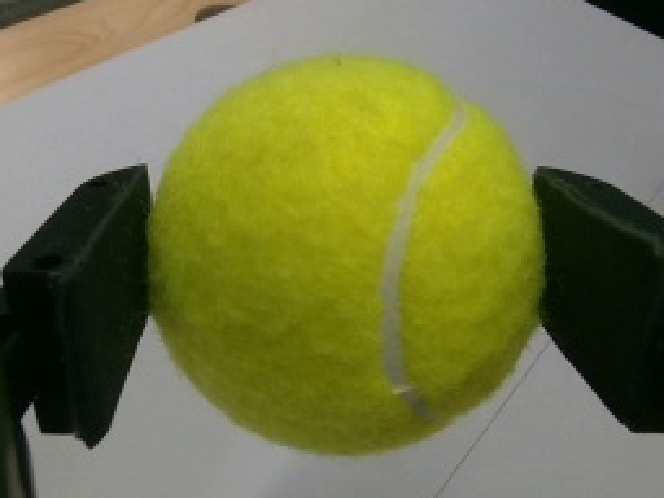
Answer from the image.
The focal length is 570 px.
Input: So how far away from us is the yellow-green tennis ball at column 346, row 245 in this picture?
[A] 8.0cm
[B] 14.3cm
Output: [A] 8.0cm
Input: Not the length, the width: how wide is the yellow-green tennis ball at column 346, row 245?
[A] 3.6cm
[B] 22.6cm
[C] 12.3cm
[D] 6.6cm
Output: [D] 6.6cm
